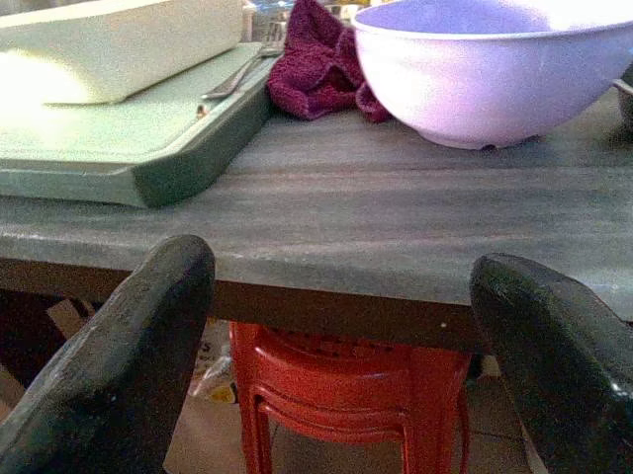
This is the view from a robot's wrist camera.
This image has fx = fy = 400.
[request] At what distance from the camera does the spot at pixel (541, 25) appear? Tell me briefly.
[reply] In camera coordinates, the spot at pixel (541, 25) has a depth of 254 mm.
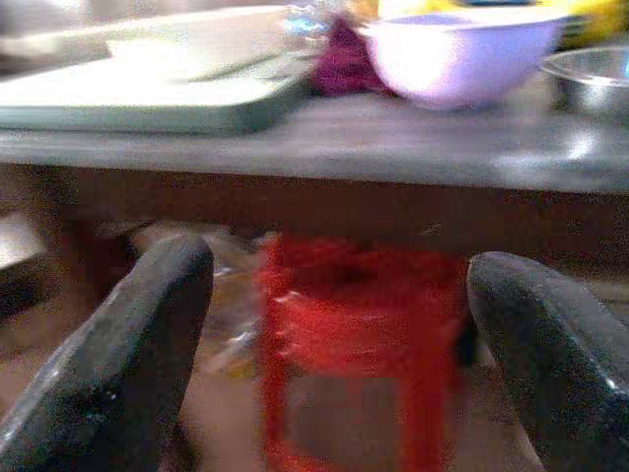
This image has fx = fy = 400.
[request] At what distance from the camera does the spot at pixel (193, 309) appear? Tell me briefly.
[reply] In camera coordinates, the spot at pixel (193, 309) has a depth of 84 mm.
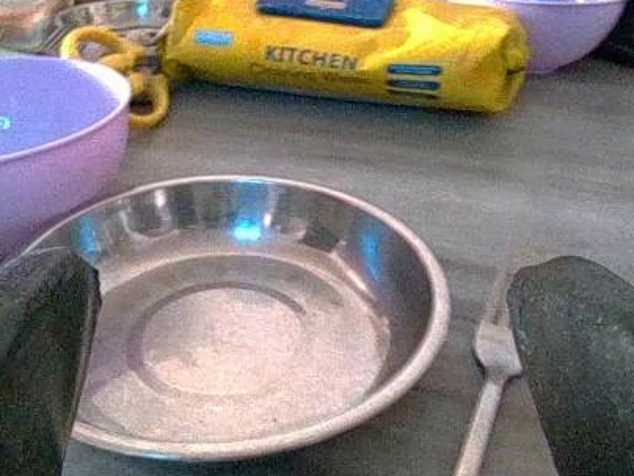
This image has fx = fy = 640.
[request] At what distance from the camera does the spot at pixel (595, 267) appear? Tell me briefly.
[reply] In camera coordinates, the spot at pixel (595, 267) has a depth of 90 mm.
